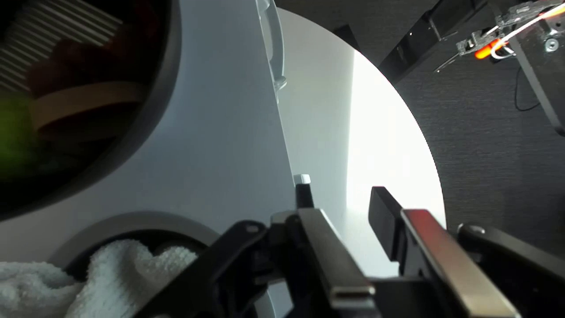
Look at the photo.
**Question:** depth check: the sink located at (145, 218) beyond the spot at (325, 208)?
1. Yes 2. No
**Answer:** 2. No

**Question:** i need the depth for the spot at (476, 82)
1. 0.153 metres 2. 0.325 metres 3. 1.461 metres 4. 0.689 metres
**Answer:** 3. 1.461 metres

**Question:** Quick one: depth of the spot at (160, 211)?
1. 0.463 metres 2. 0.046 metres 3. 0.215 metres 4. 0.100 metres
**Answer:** 3. 0.215 metres

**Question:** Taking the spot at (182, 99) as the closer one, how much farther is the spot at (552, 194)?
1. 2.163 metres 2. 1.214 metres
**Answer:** 2. 1.214 metres

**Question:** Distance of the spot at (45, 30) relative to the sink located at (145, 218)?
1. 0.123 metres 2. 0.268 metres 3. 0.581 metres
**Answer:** 1. 0.123 metres

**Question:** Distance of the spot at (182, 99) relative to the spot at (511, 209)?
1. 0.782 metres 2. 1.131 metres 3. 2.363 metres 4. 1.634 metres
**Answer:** 4. 1.634 metres

